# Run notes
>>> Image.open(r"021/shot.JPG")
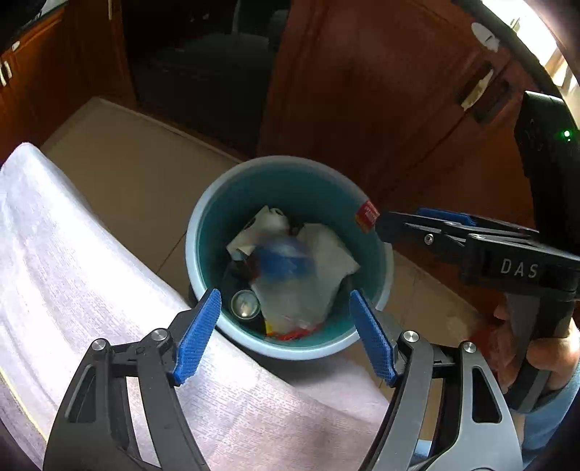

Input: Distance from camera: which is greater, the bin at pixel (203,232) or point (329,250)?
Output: point (329,250)
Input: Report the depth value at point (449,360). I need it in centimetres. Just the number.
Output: 6.0
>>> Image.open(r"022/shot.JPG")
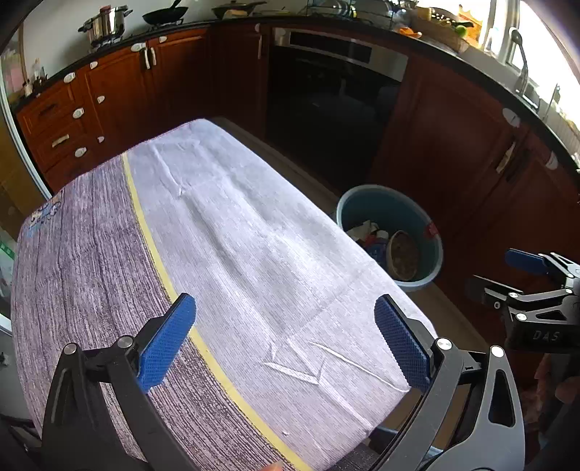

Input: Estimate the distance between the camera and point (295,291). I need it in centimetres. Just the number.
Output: 23.6
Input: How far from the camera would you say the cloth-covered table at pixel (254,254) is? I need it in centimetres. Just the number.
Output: 26.0
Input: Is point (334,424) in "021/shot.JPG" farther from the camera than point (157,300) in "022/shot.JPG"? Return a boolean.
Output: False
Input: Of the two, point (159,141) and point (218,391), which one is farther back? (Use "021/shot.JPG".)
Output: point (159,141)
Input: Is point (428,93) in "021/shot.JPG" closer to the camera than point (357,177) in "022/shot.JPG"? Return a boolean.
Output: True
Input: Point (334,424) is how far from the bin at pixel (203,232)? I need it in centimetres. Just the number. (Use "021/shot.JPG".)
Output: 21.5
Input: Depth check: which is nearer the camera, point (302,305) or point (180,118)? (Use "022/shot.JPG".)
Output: point (302,305)
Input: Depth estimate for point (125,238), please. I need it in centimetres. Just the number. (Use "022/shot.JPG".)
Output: 25.7
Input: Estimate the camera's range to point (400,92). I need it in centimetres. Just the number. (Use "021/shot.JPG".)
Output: 30.8
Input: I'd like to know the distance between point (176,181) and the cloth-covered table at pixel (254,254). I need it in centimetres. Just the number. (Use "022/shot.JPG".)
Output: 19.3
